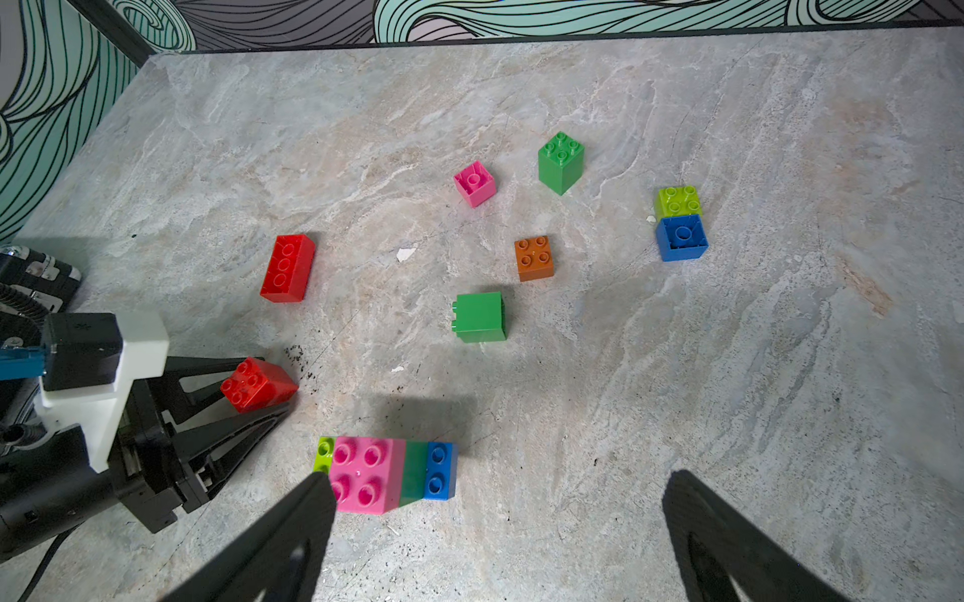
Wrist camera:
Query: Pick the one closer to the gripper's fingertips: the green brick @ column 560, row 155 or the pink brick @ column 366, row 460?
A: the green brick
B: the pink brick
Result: B
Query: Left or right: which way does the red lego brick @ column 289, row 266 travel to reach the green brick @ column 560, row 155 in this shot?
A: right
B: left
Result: A
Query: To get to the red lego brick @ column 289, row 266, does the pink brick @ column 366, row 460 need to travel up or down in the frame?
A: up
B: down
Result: A
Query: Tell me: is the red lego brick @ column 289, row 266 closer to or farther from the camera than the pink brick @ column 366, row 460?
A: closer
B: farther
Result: B
